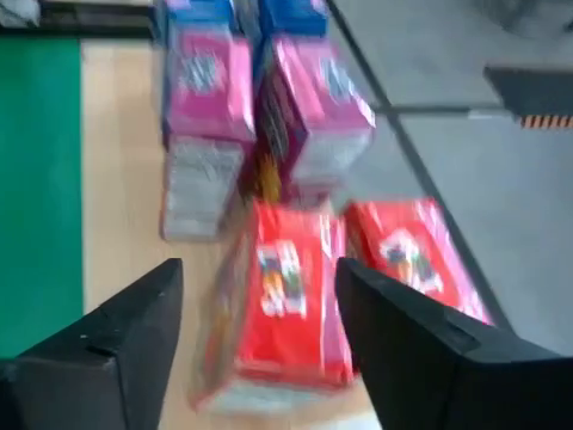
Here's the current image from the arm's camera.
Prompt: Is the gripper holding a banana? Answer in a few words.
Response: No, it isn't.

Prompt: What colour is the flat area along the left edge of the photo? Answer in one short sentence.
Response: The flat area along the left edge is green.

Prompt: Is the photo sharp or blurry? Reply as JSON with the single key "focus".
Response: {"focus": "blurry"}

Prompt: If the jaws kept going straight ahead, would they pass within 1 centimetre of the red box at (283,293)? True or false?
Response: false

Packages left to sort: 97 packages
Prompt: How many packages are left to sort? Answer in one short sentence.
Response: There are 97 packages left to sort.

Prompt: What is the depth gap between the gripper fingertips and the red box at (283,293), along the approach direction only? Round it.
Response: 3 centimetres

